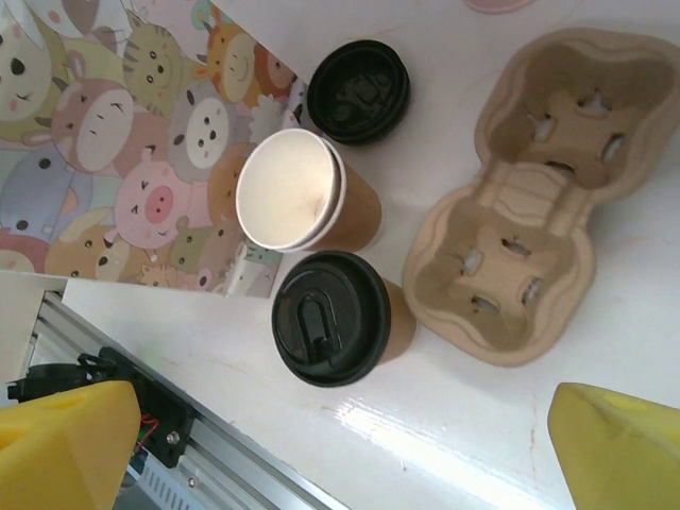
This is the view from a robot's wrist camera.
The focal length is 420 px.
Is the takeout coffee nearer to the camera than the loose black lid, or the other way round?
[a] the loose black lid
[b] the takeout coffee
b
Exceeds 5 centimetres in width: the loose black lid?
[a] No
[b] Yes
b
Of the open brown cup and the pulp cup carrier, which lies nearer to the camera?
[a] the open brown cup
[b] the pulp cup carrier
b
